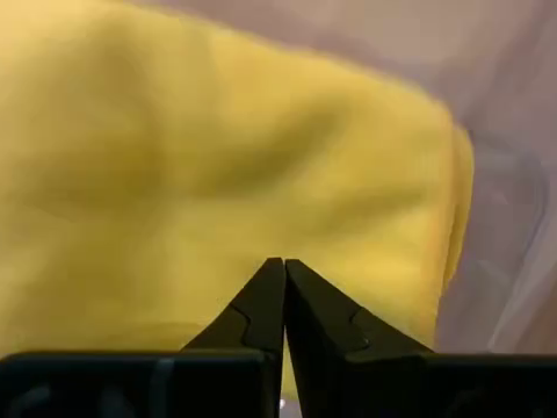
[INFO] measured depth of the spot at <272, 65>: 134 mm
[INFO] the spot at <93, 222> distance to camera: 137 mm
[INFO] the spot at <92, 343>-the spot at <239, 337> closer to camera: the spot at <239, 337>
[INFO] the spot at <347, 272> depth value: 143 mm
